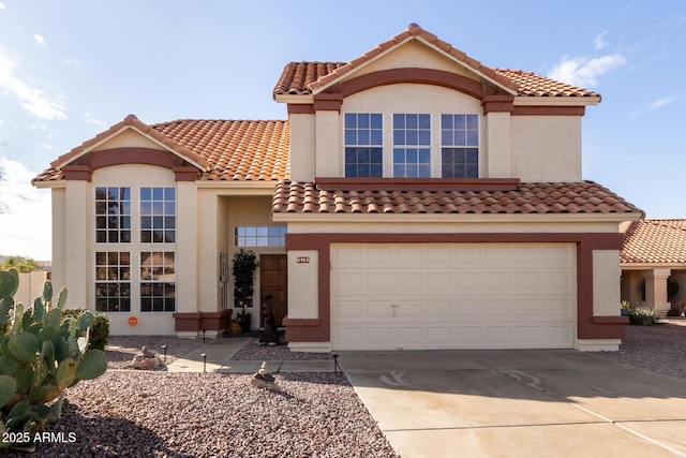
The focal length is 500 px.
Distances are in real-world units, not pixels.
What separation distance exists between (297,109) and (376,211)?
3.46 metres

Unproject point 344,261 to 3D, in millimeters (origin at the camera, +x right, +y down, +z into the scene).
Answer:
(37, 730, 11242)

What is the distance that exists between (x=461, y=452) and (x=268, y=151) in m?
12.0

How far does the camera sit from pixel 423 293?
11305 mm

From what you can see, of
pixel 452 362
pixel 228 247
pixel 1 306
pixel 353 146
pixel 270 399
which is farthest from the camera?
pixel 228 247

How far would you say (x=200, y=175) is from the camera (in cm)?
1342

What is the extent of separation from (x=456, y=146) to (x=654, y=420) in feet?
25.3

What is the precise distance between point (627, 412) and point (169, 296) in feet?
35.4

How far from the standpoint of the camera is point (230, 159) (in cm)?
1478

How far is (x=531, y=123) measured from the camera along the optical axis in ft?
41.9

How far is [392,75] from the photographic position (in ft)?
40.2

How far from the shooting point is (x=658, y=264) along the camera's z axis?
2120 cm

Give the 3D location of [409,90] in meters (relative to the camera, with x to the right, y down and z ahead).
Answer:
(1.68, -3.47, 12.42)

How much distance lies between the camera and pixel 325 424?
598 centimetres

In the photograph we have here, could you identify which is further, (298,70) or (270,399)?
(298,70)

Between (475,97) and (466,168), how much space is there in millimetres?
1824

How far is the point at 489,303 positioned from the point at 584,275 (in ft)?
7.43

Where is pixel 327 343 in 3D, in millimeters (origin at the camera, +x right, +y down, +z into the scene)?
(-343, 2534, 10938)

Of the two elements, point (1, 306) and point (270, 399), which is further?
point (270, 399)

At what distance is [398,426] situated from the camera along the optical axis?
6.07 meters

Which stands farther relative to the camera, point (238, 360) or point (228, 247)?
point (228, 247)

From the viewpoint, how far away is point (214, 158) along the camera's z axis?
1474 centimetres

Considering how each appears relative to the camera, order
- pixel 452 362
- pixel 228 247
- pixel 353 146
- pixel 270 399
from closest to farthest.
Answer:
pixel 270 399, pixel 452 362, pixel 353 146, pixel 228 247
